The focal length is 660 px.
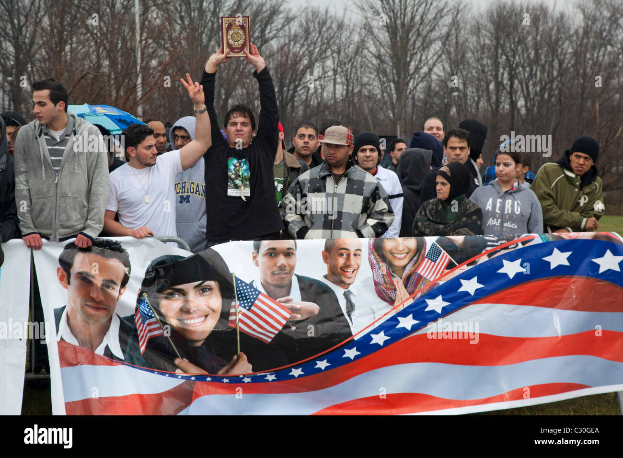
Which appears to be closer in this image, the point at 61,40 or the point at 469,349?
the point at 469,349

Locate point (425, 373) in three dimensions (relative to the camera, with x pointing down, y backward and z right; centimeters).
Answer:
(109, -502, 87)

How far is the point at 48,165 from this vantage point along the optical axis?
526cm

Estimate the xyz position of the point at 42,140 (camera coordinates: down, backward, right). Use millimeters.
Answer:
(-708, -5301, -2153)

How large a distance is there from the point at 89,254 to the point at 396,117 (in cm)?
3748

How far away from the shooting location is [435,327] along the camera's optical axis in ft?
16.5

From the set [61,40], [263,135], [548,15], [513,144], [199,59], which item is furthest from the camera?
[548,15]

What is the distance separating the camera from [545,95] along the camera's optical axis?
142 feet

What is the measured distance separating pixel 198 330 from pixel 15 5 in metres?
26.4

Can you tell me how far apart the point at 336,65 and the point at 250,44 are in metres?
33.0

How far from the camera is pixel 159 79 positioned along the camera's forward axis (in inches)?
670

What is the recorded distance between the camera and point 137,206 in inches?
222

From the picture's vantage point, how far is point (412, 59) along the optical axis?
4225cm

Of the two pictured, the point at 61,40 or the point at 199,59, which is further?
the point at 199,59

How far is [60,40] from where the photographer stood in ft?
50.8

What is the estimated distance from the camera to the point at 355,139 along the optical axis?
745cm

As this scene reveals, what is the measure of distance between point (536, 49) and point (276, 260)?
4243cm

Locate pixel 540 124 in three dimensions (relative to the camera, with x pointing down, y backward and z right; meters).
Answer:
(-6.80, -43.00, 14.86)

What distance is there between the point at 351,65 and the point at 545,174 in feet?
108

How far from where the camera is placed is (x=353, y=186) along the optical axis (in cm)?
573

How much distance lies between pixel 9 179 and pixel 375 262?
309 cm
